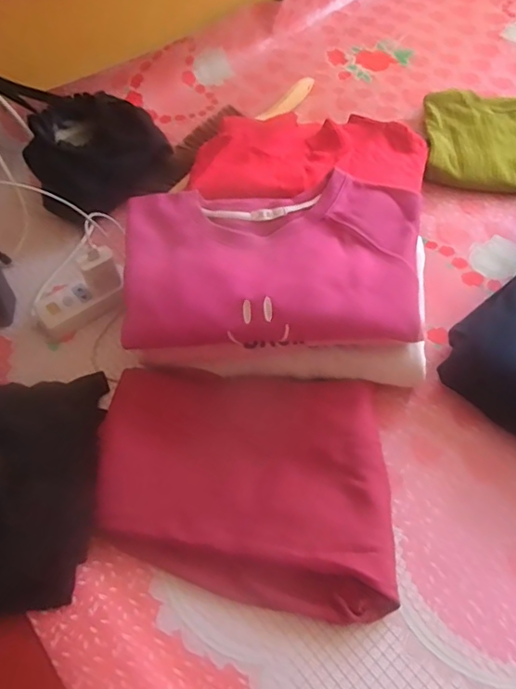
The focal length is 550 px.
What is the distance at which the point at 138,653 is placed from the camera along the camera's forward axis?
0.526 meters

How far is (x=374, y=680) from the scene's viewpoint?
0.508 metres

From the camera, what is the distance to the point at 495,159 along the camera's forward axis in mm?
867

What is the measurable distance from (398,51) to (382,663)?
1079 mm

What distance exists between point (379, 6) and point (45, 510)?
1.219m

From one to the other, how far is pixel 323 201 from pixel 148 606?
486mm

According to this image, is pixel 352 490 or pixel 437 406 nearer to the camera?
pixel 352 490

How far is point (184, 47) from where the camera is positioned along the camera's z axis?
1.021m

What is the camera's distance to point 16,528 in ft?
1.998

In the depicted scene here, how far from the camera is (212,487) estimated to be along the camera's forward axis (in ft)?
1.914

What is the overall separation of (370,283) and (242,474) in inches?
9.65

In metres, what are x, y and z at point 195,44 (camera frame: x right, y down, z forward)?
(-0.118, -0.566, 1.040)

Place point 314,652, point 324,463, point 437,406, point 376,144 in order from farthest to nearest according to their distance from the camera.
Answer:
point 376,144 > point 437,406 > point 324,463 > point 314,652

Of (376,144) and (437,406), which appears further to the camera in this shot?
(376,144)

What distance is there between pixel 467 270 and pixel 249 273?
0.357 meters

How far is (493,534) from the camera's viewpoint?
1.874 feet

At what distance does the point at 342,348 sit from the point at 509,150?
49.3 cm

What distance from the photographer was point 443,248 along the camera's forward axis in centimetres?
81.1

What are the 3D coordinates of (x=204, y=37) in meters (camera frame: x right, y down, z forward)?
(-0.101, -0.582, 1.047)

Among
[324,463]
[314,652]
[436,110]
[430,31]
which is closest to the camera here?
[314,652]

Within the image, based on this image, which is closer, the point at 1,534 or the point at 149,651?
the point at 149,651

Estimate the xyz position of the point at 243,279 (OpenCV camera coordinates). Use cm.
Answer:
(-1.6, -7.0, 60.0)

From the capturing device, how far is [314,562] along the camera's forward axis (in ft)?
1.772
